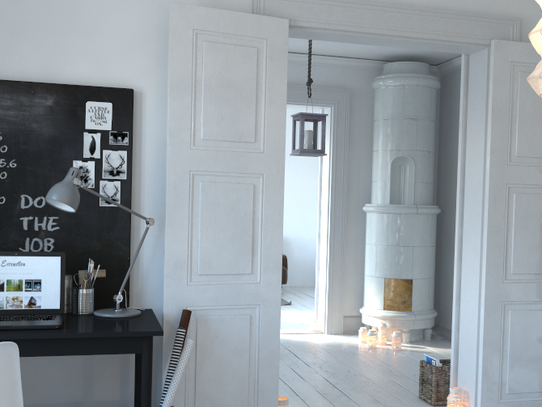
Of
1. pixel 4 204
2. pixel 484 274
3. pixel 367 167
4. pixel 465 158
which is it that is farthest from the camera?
pixel 367 167

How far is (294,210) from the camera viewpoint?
11360 mm

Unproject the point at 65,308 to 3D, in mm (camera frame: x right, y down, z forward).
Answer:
(-1015, 522, 3574)

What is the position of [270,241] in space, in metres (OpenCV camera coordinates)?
(0.00, 0.21, 3.97)

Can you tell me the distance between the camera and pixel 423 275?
691cm

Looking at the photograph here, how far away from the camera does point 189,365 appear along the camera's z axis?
12.5 ft

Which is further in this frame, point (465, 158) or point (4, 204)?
point (465, 158)

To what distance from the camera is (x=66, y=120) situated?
3.74 meters

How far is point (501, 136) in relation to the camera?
430 cm

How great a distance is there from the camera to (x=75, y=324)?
326 cm

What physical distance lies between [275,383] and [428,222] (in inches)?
134

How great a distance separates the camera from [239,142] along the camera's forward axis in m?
3.90

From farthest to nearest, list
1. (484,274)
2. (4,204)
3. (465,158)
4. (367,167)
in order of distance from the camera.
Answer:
(367,167) > (465,158) > (484,274) > (4,204)

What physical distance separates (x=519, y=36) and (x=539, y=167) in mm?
820

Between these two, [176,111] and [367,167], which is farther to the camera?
[367,167]

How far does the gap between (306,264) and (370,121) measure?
4.42 m

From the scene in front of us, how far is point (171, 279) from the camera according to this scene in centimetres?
375

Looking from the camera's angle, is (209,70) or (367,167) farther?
(367,167)

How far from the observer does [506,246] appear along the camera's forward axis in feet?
14.2

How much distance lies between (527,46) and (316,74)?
3.16 m

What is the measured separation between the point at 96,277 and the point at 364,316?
12.8 feet

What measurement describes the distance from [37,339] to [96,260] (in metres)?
0.76

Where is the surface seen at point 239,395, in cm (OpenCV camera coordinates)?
(-17, 105, 390)
